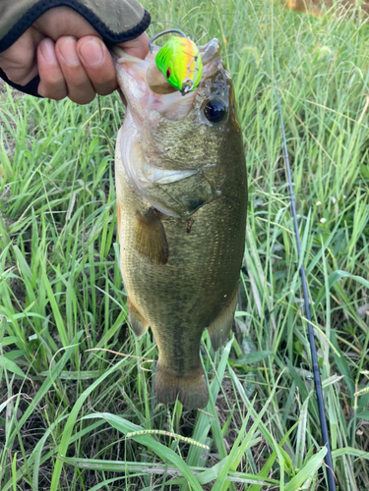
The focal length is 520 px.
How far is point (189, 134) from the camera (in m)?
0.469
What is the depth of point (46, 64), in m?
0.476
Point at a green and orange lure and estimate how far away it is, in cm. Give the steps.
Location: (179, 62)
Edges: (164, 30), (192, 89)
Apparent span = √((192 - 164)² + (89 - 30)²) = 65 px
True span ≈ 4.9 cm
Depth = focal length · true span / apparent span = 520 · 4.9 / 65 = 39.2 cm
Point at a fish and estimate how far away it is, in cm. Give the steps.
Location: (179, 216)
Edges: (155, 48), (188, 408)
Apparent span = √((188 - 155)² + (408 - 48)²) = 362 px
True span ≈ 33.2 cm
Depth = focal length · true span / apparent span = 520 · 33.2 / 362 = 47.7 cm
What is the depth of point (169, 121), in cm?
46.6
